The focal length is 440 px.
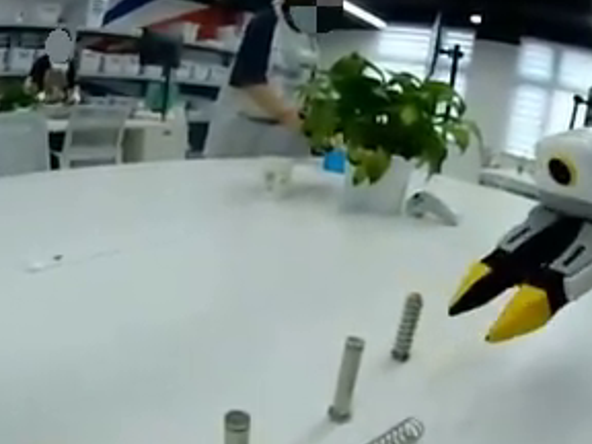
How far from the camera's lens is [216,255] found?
53.7 cm

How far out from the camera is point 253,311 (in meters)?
0.399

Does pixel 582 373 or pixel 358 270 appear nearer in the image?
pixel 582 373

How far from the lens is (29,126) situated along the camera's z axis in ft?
3.251

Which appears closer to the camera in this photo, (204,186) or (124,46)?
(204,186)

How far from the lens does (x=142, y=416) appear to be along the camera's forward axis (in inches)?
9.36

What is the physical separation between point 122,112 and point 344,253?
2.708m

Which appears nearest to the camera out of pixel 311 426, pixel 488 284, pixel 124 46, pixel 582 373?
pixel 311 426

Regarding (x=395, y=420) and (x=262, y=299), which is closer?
(x=395, y=420)

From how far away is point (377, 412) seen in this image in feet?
0.885

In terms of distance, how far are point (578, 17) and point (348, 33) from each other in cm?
301.6

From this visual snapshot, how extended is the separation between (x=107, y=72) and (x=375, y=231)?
4.914 metres

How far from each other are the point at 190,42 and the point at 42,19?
2007 millimetres

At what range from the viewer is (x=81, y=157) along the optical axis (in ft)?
8.963

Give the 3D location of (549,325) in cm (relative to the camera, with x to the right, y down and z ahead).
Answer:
(29.8, 11.7, 43.8)

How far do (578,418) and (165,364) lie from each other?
32.5 cm

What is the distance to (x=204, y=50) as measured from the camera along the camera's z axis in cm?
546.0

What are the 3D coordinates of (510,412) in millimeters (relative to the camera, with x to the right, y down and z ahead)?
(161, 141, 275)

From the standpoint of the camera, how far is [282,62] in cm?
147.2

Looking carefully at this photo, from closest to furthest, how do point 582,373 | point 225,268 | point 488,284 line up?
point 488,284, point 582,373, point 225,268

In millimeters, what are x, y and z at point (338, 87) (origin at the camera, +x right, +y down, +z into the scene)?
(84, -286, 886)

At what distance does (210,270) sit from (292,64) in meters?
1.199

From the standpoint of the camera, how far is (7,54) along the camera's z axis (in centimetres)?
389.1
